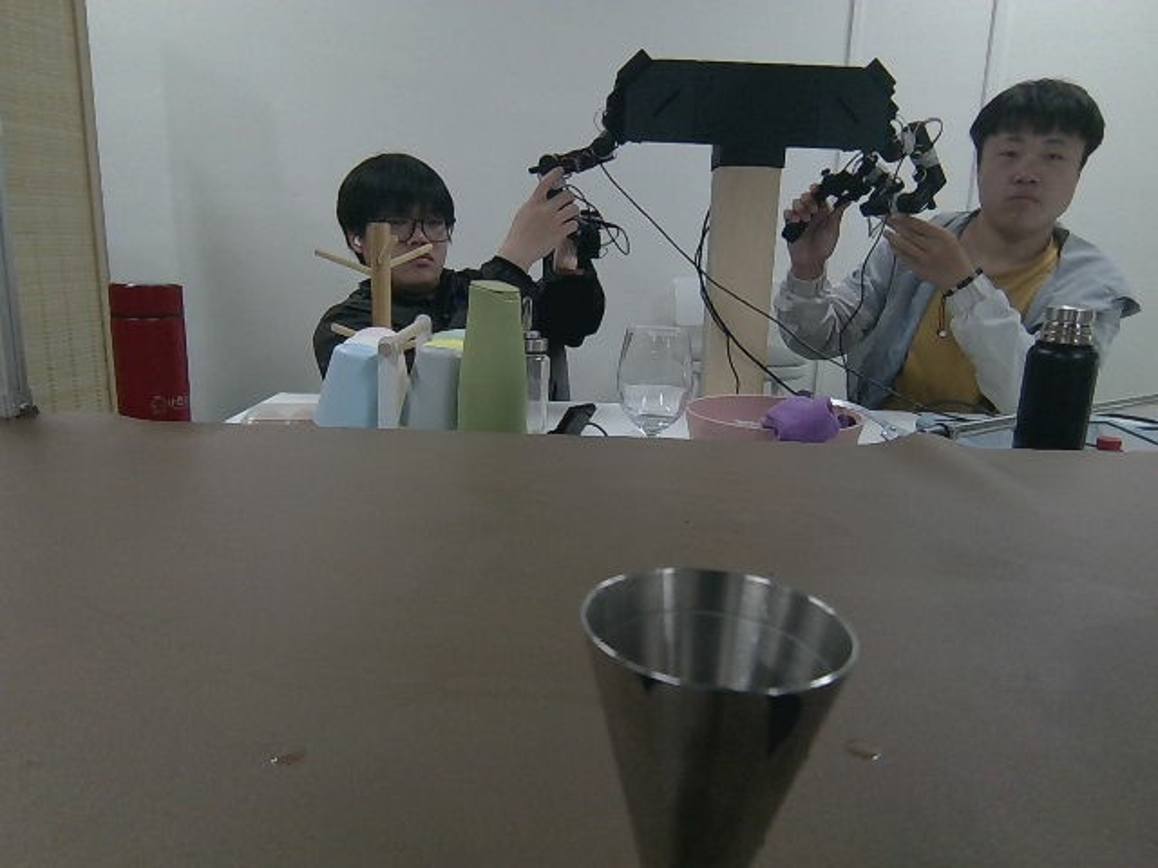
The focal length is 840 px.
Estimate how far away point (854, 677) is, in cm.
36.2
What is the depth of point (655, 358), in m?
0.826
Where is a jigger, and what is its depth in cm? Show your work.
Location: (719, 707)
Edges: (605, 717), (827, 717)
Size in the image = 827 - 605 = 222 px
Actual size ≈ 3.7 cm
Depth = focal length × actual size / size in the image = 840 × 3.7 / 222 = 14.0 cm
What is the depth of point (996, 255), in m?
1.588
